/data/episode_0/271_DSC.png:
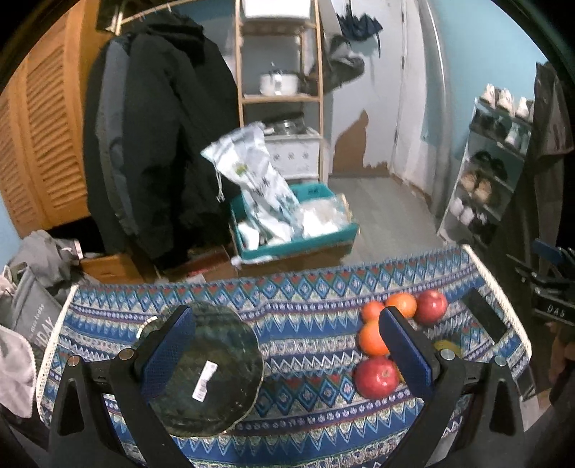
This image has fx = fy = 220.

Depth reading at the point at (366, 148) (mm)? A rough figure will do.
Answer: Around 1628 mm.
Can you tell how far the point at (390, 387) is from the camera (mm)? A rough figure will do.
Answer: Around 241 mm.
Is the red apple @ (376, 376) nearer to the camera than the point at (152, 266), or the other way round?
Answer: The red apple @ (376, 376).
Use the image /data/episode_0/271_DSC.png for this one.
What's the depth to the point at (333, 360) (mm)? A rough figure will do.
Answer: Around 322 mm.
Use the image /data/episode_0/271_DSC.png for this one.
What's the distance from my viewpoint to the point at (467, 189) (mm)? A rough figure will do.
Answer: Around 855 mm.
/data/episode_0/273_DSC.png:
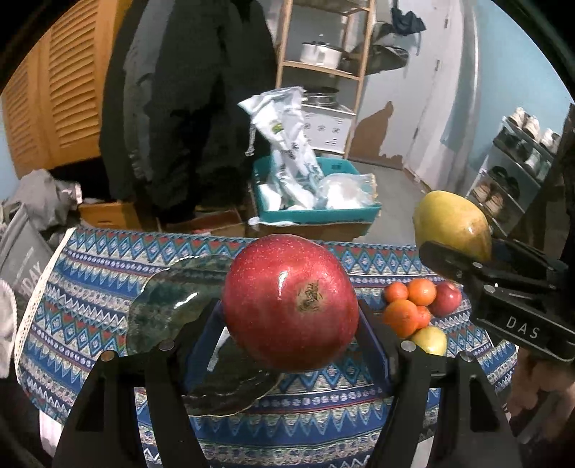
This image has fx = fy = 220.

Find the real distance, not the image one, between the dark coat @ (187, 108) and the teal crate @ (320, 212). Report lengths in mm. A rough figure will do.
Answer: Around 417 mm.
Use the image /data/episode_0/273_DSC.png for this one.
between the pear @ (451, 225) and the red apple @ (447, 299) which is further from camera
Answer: The red apple.
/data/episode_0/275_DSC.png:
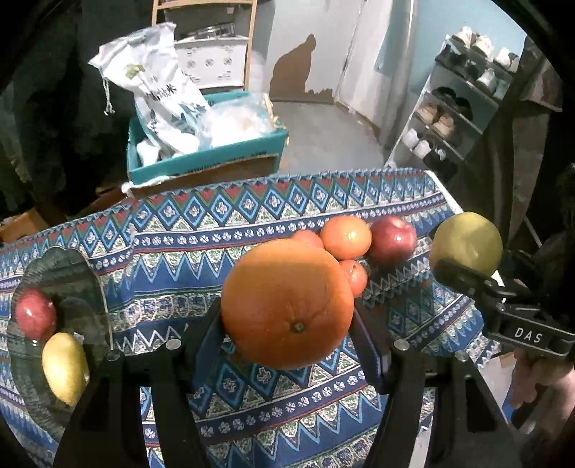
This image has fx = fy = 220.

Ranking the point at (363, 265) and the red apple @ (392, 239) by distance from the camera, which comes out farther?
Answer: The point at (363, 265).
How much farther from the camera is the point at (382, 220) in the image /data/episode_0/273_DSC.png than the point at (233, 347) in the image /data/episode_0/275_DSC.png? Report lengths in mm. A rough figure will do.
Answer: 968 mm.
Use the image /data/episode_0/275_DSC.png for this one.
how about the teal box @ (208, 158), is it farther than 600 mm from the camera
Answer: No.
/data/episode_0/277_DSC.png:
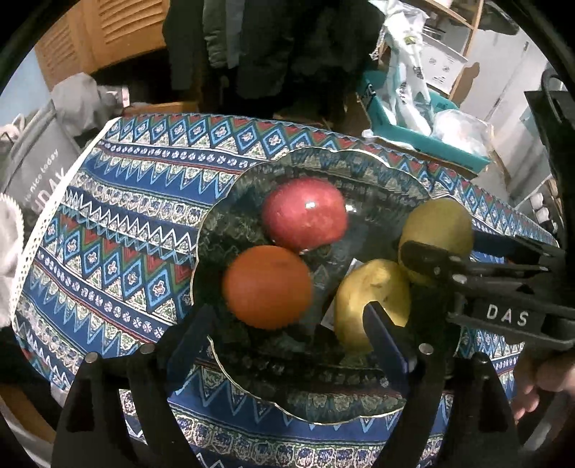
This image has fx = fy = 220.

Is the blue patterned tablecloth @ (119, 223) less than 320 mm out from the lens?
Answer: Yes.
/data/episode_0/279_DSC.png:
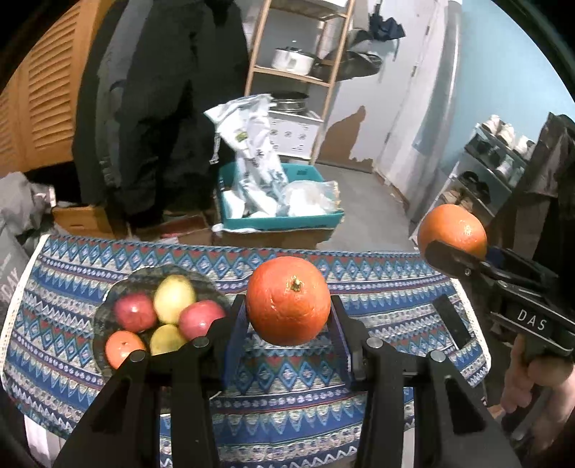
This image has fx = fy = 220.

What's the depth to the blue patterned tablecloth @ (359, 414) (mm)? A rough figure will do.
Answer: Around 257 mm.
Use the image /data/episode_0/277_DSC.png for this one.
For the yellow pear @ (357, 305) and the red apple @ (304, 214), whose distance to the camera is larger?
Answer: The red apple.
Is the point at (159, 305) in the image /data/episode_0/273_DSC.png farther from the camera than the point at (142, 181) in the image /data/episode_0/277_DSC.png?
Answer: Yes.
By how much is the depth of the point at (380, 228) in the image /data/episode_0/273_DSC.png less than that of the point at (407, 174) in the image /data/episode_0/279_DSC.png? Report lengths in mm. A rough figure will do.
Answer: 465 mm.
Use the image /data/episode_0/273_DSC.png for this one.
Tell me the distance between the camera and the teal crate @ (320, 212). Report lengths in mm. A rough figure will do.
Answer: Around 553 mm.
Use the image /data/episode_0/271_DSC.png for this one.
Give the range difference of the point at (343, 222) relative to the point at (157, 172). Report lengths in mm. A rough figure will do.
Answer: Around 157 mm.
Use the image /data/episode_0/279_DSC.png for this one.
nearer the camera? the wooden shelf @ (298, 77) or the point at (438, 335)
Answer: The point at (438, 335).
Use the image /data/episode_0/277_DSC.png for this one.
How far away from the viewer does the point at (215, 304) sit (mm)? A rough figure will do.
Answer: Around 156 mm.
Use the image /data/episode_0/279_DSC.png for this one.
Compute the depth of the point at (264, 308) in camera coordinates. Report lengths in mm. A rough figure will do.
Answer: Around 92 mm.
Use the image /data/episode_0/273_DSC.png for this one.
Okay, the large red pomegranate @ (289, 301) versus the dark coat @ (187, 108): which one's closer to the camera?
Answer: The large red pomegranate.
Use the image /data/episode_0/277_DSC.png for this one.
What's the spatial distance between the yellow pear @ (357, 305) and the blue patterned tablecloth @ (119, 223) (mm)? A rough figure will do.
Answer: Around 266 mm.
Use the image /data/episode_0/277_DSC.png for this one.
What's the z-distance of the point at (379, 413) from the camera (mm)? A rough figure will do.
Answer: Around 108 mm.
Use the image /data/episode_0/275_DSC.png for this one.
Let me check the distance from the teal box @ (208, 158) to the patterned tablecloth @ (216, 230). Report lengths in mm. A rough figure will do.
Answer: Around 213 mm.
